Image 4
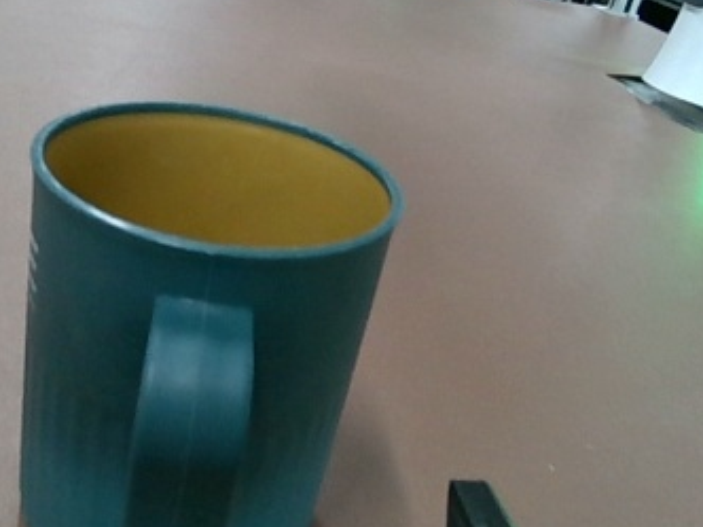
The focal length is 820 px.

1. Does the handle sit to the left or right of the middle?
left
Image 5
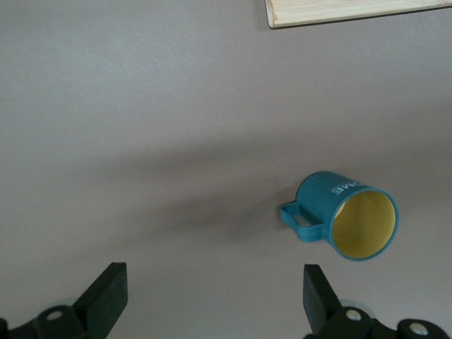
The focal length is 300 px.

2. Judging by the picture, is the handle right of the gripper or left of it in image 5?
right
